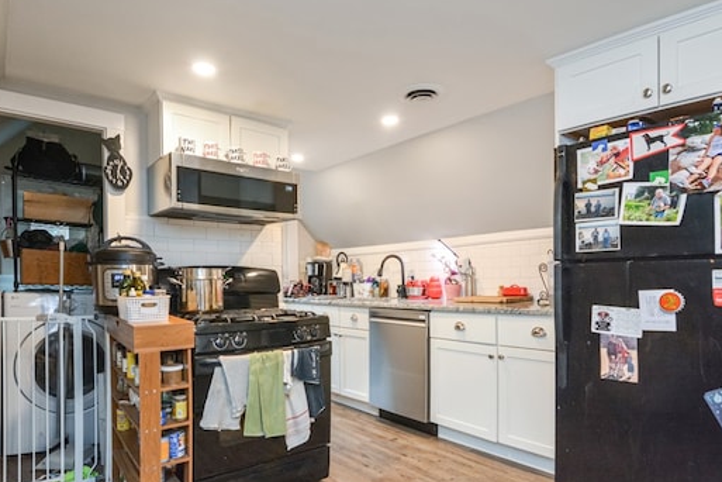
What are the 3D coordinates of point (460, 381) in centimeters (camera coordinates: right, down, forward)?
(63, 89, 283)

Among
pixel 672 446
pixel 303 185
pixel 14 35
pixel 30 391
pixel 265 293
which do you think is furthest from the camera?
pixel 303 185

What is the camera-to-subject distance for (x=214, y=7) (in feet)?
6.06

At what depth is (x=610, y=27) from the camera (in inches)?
81.9

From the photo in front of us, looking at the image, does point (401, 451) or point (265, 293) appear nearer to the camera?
point (401, 451)

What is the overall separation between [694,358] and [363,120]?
2323 mm

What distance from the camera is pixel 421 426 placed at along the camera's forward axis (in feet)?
10.1

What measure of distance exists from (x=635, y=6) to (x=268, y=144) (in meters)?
2.17

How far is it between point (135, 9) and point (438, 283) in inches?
112

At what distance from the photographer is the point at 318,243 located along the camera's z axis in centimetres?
492

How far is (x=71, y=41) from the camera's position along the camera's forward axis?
208cm

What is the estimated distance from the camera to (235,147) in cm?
298

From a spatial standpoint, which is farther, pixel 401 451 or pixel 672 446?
pixel 401 451

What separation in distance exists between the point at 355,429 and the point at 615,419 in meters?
1.85

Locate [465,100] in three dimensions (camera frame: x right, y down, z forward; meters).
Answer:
(0.64, -0.87, 2.87)

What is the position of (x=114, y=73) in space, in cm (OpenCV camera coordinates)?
(-134, -90, 241)

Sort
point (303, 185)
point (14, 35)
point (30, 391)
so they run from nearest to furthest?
point (14, 35), point (30, 391), point (303, 185)

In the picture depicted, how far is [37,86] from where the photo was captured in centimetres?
254

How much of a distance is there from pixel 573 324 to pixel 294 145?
2607 millimetres

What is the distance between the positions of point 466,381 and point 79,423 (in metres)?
2.21

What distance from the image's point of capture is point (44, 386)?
8.51 feet

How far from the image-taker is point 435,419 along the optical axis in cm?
297

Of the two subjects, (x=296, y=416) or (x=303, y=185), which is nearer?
(x=296, y=416)
